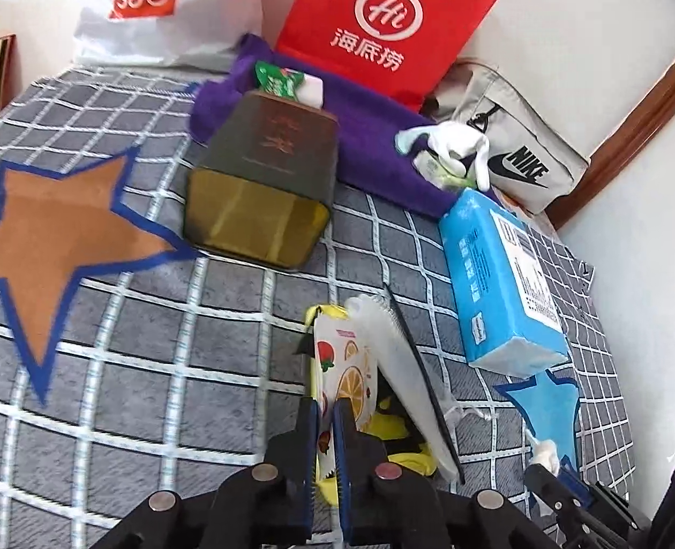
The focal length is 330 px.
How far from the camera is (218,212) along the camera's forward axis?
0.17m

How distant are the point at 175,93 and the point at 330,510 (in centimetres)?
38.5

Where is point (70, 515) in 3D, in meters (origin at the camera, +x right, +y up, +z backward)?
(-0.117, -0.099, -0.077)

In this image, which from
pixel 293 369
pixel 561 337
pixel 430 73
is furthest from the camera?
pixel 430 73

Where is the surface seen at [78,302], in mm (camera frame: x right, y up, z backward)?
(-136, -9, -134)

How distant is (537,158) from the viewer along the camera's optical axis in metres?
0.47

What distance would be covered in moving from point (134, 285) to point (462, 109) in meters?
0.50

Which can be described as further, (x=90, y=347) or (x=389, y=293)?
(x=389, y=293)

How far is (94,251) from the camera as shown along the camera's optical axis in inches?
6.08

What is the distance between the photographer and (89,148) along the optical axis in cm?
19.6

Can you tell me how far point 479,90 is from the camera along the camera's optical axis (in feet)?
1.38

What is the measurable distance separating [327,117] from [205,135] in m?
0.10

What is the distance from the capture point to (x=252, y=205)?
0.17 meters

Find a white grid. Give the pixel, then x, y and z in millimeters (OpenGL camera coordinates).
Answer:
(124, 380), at (-100, -46, -126)

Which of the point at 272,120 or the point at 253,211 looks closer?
the point at 253,211

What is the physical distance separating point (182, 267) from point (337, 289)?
100 millimetres

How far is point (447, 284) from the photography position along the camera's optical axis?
284 millimetres

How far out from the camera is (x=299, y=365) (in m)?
0.17
